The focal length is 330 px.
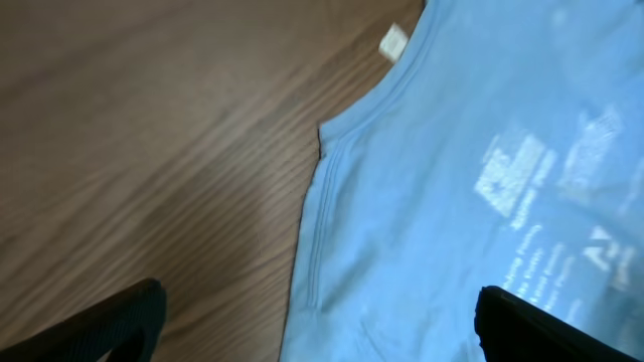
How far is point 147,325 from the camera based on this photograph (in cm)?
8.6

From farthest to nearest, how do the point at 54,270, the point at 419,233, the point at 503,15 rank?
the point at 503,15 → the point at 419,233 → the point at 54,270

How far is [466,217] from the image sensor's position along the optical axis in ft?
1.076

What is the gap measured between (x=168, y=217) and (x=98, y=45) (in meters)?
0.144

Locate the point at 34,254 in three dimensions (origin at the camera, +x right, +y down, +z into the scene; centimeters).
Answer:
(-21.2, 5.4, 23.7)

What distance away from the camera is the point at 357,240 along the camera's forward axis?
0.981 ft

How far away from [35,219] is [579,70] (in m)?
0.541

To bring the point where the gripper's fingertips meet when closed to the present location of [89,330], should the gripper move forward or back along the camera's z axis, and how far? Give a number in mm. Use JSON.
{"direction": "back", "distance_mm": 30}

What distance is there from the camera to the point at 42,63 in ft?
0.792

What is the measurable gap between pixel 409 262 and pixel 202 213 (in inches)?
7.58

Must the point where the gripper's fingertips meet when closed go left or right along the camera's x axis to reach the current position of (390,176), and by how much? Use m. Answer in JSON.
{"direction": "right", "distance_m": 0.065}

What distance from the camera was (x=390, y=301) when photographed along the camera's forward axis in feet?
1.004

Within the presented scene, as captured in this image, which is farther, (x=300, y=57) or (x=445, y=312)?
(x=445, y=312)

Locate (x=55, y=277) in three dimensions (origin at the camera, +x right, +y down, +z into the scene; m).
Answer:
(-0.199, 0.071, 0.240)

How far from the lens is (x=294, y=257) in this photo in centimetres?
28.4

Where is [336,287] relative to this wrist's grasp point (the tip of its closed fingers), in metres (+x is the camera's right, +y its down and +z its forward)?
(0.013, 0.061, 0.198)

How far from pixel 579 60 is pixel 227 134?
39.5 centimetres

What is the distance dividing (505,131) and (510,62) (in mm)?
74

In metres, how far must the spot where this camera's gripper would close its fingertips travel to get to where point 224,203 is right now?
0.194

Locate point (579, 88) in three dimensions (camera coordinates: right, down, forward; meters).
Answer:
(0.290, -0.105, 0.367)

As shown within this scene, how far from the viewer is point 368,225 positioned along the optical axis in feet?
0.991

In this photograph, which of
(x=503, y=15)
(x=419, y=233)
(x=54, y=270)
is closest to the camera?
(x=54, y=270)

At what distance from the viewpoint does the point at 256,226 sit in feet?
0.908

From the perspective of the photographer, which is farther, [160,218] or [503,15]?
[503,15]

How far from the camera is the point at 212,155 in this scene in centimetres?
27.0

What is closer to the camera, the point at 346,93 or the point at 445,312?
the point at 346,93

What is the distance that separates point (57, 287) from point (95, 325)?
23.4 centimetres
